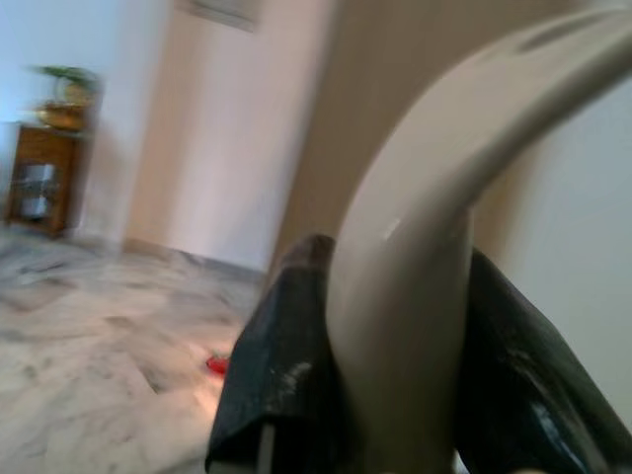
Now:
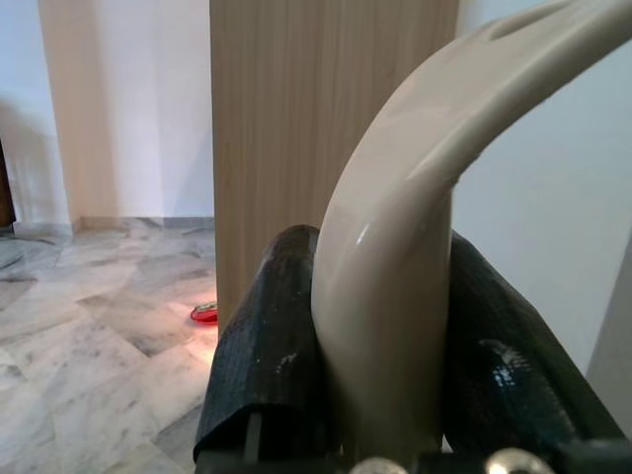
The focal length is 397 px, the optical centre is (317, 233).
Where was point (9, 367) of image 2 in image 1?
[27, 367]
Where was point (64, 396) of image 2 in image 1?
[67, 411]
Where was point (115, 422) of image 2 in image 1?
[106, 453]
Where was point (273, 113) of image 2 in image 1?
[344, 194]
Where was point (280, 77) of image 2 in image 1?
[359, 165]
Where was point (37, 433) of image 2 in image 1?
[31, 443]
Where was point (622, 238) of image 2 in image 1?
out of view
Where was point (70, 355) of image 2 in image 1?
[84, 371]
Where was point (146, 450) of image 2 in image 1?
out of view
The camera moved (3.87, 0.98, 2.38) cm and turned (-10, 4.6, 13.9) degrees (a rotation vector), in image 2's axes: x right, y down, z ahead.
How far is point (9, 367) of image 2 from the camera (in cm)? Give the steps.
Same point in image 1: (27, 367)
Lens distortion: small
With the camera's turn undone = (27, 367) rotated by (10, -4.6, -13.9) degrees = (28, 368)
Parallax in x = 28 - 9 = 19 px
Pixels from centre = 28 - 317 = -289 px
Depth = (focal length * move right - pixels from centre * move ahead) / parallax = (397 * 3.87 - (-289) * 2.38) / 19 = (1536.39 - (-687.82)) / 19 = 2224.21 / 19 = 117.1 cm
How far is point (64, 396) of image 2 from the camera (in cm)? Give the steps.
Same point in image 1: (67, 411)
Lens distortion: small
With the camera's turn undone = (67, 411) rotated by (10, -4.6, -13.9) degrees = (83, 396)
Parallax in x = 83 - 64 = 19 px
Pixels from centre = 83 - 317 = -234 px
Depth = (focal length * move right - pixels from centre * move ahead) / parallax = (397 * 3.87 - (-234) * 2.38) / 19 = (1536.39 - (-556.92)) / 19 = 2093.31 / 19 = 110.2 cm
